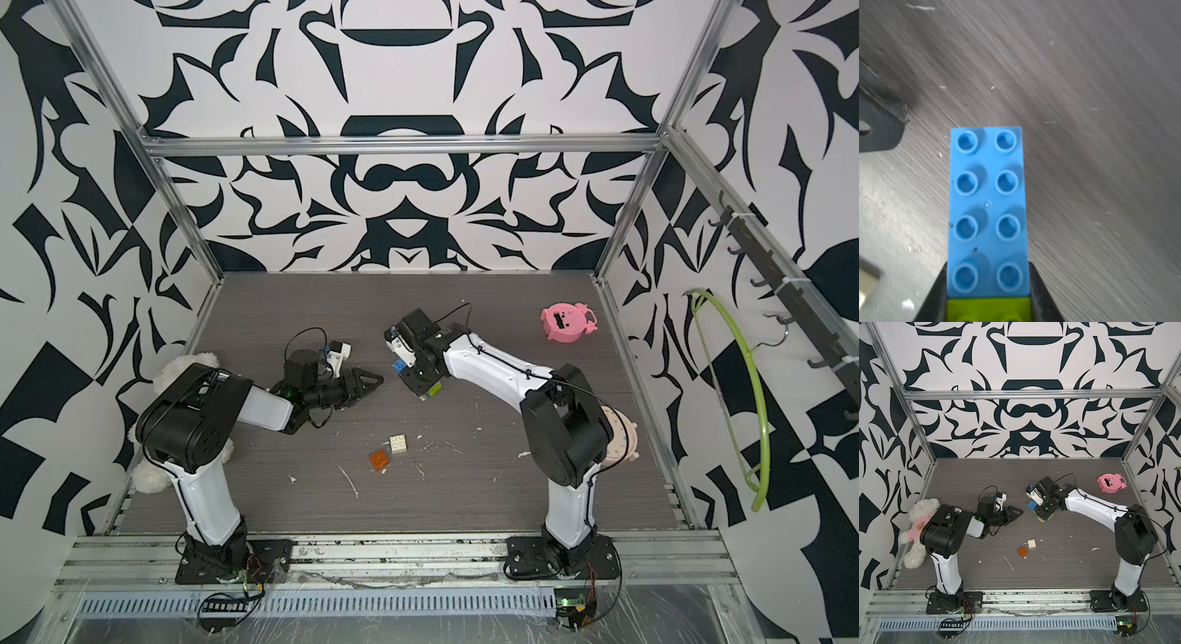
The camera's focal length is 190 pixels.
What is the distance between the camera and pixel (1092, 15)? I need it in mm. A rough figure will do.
172
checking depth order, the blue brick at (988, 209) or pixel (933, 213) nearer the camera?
blue brick at (988, 209)
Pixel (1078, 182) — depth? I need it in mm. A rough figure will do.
180
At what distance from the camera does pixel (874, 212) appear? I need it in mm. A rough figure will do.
148
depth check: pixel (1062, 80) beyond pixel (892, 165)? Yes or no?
yes
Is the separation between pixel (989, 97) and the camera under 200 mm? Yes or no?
yes
